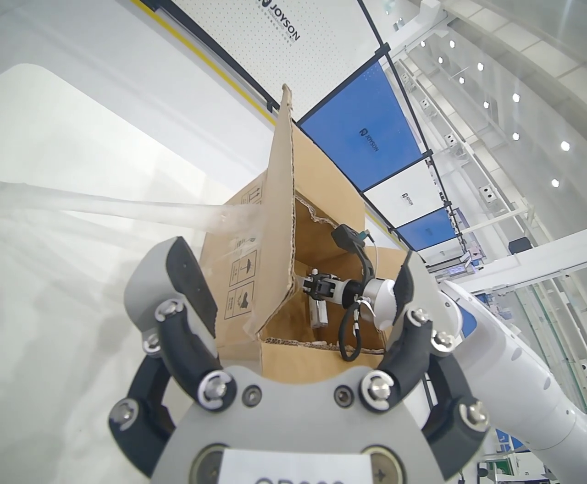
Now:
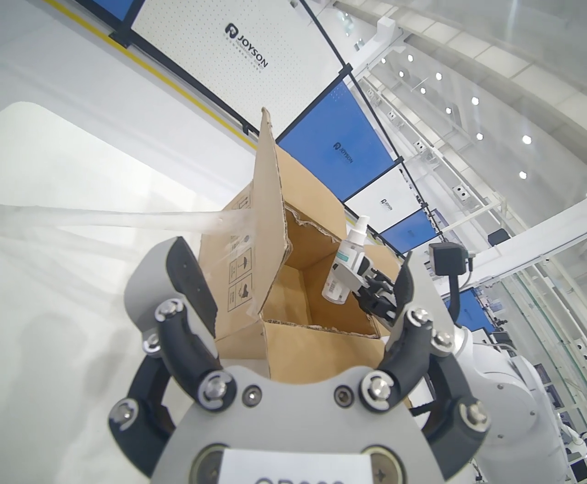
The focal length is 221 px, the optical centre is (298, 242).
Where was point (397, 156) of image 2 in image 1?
[426, 149]
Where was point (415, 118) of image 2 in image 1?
[450, 108]
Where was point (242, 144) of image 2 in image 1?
[265, 122]
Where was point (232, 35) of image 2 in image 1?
[264, 3]
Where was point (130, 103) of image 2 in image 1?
[152, 69]
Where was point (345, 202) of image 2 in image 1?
[364, 193]
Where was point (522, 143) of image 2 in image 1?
[560, 149]
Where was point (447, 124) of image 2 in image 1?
[483, 119]
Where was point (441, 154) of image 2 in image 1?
[472, 151]
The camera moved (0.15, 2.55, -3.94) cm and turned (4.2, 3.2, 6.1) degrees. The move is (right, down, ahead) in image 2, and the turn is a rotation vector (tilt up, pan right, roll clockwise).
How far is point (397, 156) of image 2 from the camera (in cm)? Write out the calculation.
Match in image 1: (426, 149)
Lens distortion: small
Without the rotation = (426, 149) rotated by (-4.2, -3.2, -6.1) degrees = (398, 158)
Parallax in y = 158 - 156 = 2 px, too small to triangulate
Depth ≈ 286.3 cm
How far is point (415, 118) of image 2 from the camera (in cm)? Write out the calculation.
Match in image 1: (450, 108)
Lens distortion: too large to triangulate
Depth ≈ 615.8 cm
